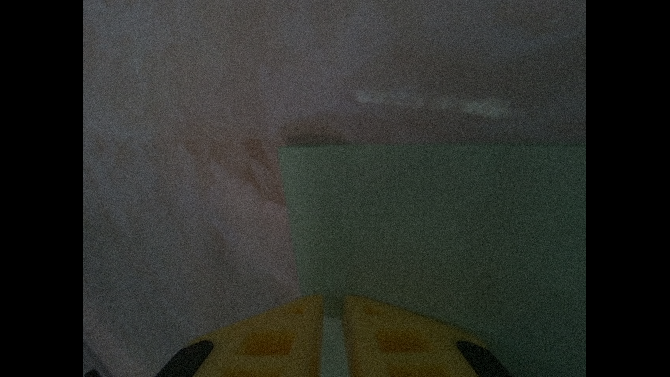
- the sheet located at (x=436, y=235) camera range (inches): 3
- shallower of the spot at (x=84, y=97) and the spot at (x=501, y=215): spot at (x=501, y=215)
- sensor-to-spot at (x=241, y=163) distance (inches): 4
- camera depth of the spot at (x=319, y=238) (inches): 3
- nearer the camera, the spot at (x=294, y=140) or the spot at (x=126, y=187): spot at (x=294, y=140)
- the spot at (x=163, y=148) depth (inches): 5
